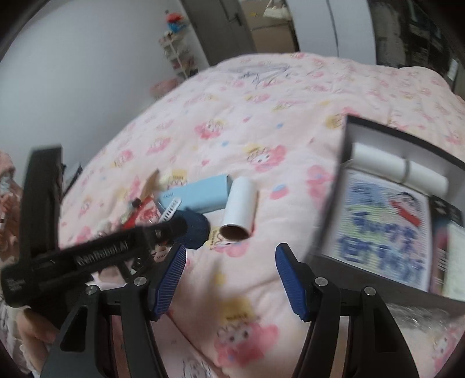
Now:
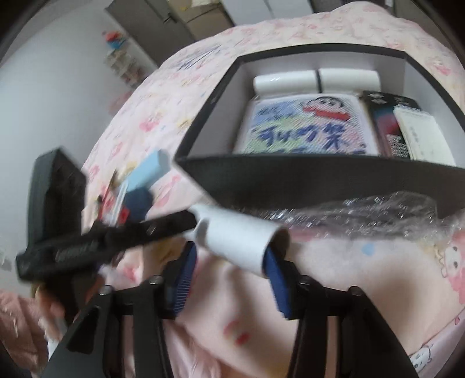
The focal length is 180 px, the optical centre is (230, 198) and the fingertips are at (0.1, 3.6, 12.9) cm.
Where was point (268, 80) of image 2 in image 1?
[367, 154]
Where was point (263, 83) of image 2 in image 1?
[362, 154]
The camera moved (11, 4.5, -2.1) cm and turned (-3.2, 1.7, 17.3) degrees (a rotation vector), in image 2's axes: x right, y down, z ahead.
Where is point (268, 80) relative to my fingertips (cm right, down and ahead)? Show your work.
Match in image 1: (367, 154)
Lens distortion: too large to triangulate
Depth ~ 22.9 cm
Right of the camera ~ 5.9 cm
Down from the camera ~ -18.1 cm
Offset = (right, down, depth) - fingertips = (5.9, -18.1, 22.9) - (0.1, 3.6, 12.9) = (5.8, -21.7, 10.0) cm
Between the fingers? no
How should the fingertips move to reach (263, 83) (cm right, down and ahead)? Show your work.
Match in image 1: (362, 154)
Lens distortion: too large to triangulate
Depth ~ 23.3 cm
Right of the camera ~ 5.1 cm
Down from the camera ~ -17.8 cm
Offset = (right, down, depth) - fingertips = (5.1, -17.8, 23.3) - (0.1, 3.6, 12.9) = (5.0, -21.4, 10.4) cm
Between the fingers? no
